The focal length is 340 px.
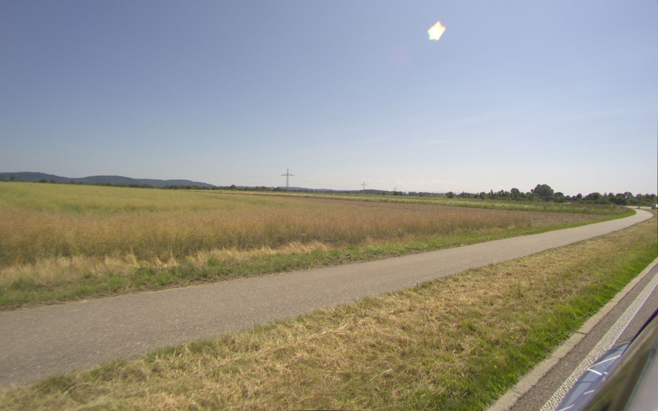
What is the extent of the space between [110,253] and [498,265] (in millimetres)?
9627

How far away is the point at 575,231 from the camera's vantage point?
2184 centimetres

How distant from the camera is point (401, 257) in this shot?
11015 millimetres

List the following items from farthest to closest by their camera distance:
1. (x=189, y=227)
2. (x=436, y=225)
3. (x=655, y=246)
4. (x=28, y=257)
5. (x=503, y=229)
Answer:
(x=503, y=229) → (x=436, y=225) → (x=655, y=246) → (x=189, y=227) → (x=28, y=257)

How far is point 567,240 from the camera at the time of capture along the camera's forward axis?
16.8m

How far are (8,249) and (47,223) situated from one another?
850mm

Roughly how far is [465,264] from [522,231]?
1195 cm

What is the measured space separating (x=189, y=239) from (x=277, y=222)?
10.0ft

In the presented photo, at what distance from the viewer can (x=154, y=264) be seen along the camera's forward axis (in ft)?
26.8

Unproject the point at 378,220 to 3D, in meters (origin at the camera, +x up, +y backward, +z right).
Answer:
(-0.74, -14.09, 2.21)

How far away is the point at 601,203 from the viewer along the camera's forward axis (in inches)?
2697

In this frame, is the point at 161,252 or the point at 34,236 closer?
the point at 34,236

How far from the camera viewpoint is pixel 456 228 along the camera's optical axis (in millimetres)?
17187

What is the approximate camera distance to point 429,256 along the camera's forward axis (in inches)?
445

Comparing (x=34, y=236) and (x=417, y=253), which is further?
(x=417, y=253)

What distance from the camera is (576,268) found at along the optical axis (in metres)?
7.34

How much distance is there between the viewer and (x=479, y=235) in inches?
661

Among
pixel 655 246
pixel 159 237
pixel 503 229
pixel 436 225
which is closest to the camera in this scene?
pixel 159 237

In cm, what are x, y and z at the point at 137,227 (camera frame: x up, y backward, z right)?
(-65, -896, -491)

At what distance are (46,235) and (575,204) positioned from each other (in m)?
86.9

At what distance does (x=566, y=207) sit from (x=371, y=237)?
6663 centimetres

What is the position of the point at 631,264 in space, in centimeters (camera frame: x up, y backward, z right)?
(-145, -820, 740)
